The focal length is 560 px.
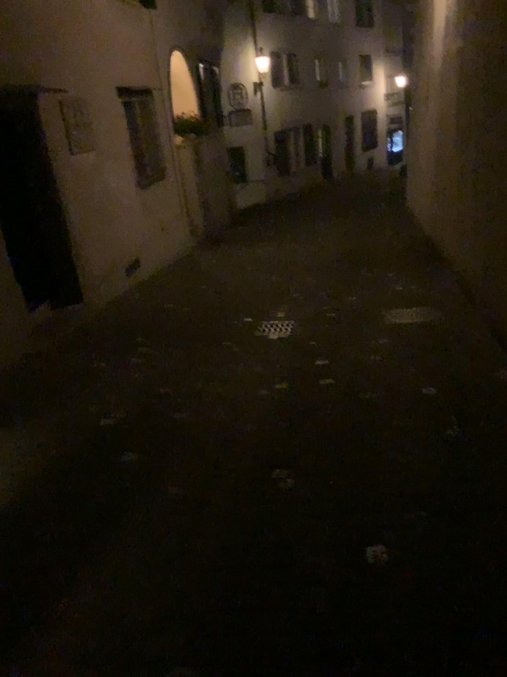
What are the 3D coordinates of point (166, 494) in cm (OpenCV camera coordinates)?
(-42, 79, 272)

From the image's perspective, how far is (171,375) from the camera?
4.28 meters

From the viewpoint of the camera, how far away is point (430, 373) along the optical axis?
3781mm

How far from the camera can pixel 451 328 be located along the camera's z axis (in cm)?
448

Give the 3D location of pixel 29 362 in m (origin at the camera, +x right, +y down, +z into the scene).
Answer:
(-1.93, 0.27, 4.84)

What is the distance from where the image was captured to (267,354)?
4.55 m

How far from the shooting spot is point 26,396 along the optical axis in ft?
13.2

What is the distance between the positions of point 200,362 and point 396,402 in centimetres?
173

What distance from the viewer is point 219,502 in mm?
2609

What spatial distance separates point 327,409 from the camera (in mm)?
3447

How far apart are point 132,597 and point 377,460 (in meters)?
1.32

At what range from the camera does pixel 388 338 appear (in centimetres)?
448

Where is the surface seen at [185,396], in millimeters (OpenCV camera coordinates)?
(-468, 454, 3881)

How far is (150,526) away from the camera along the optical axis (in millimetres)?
2479
